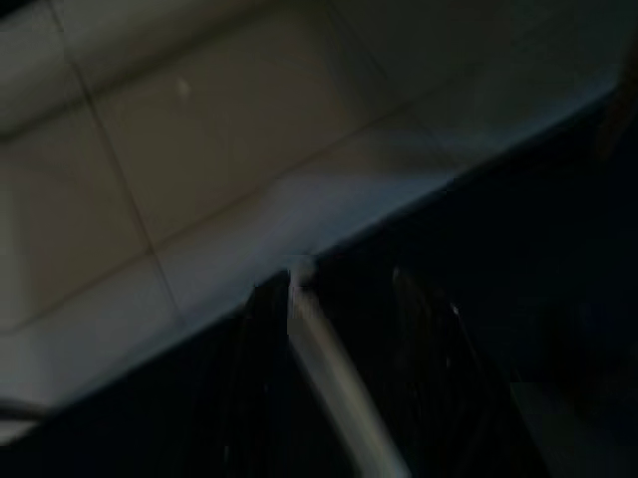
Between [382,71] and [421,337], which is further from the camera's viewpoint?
[382,71]

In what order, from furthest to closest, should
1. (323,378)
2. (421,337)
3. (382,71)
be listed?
(382,71) > (323,378) > (421,337)

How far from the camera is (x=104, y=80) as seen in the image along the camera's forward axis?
35.40 inches

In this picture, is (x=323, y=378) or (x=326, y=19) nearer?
(x=323, y=378)

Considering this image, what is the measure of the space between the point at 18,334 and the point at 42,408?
161 millimetres

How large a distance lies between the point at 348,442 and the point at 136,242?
0.53 metres

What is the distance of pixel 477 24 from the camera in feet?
2.67

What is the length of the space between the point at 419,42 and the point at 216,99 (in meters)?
0.43

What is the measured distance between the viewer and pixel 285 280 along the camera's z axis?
0.09 meters

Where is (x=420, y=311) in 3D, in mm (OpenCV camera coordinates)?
(22, 16, 89)

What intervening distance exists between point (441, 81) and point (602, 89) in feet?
0.96

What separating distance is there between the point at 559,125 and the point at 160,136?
778 mm

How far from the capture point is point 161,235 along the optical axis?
784mm

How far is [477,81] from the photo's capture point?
789 millimetres

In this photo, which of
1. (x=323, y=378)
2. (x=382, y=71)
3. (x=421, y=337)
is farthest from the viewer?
(x=382, y=71)

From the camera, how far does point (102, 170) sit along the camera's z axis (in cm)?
84.1

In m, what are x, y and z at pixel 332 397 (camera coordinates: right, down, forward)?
(0.017, 0.242, 0.616)

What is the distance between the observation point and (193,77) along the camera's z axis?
33.97 inches

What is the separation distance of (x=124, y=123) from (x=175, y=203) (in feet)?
0.75

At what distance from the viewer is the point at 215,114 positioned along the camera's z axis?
83.4 cm

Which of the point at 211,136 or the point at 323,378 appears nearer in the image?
the point at 323,378

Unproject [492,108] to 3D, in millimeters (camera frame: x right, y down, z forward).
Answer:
(327, -249, 769)

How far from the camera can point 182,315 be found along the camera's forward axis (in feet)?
2.40
